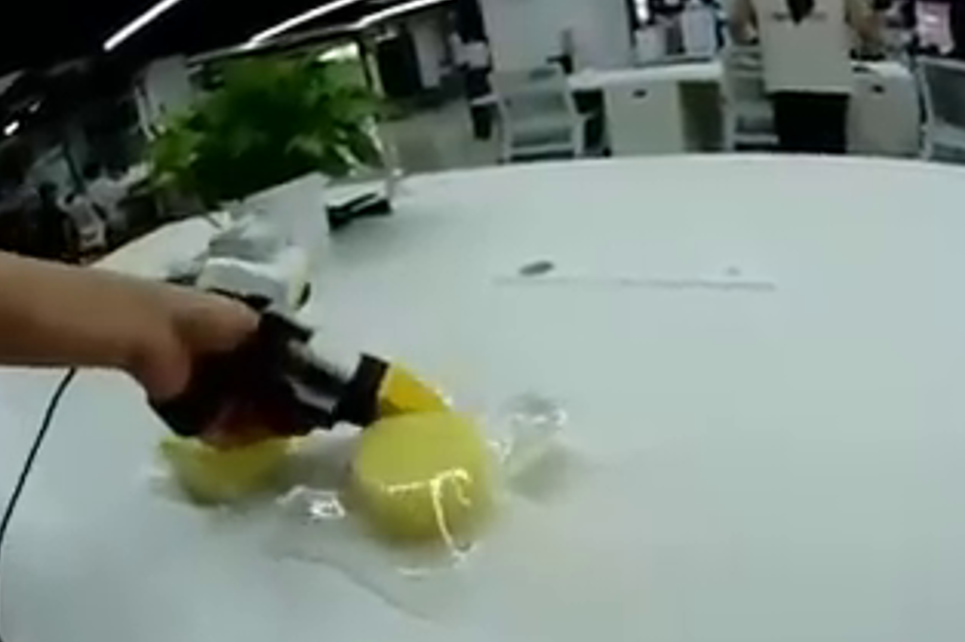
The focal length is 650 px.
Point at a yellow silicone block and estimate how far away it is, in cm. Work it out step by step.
Pixel: (422, 468)
Edges: (354, 479), (496, 479)
Apparent size = 496 - 354 = 142 px
Physical size ≈ 7.9 cm
Depth = focal length * physical size / apparent size = 650 * 7.9 / 142 = 36.2 cm
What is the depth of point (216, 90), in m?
0.747
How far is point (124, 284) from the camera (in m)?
0.312
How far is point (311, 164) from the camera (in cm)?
81.9
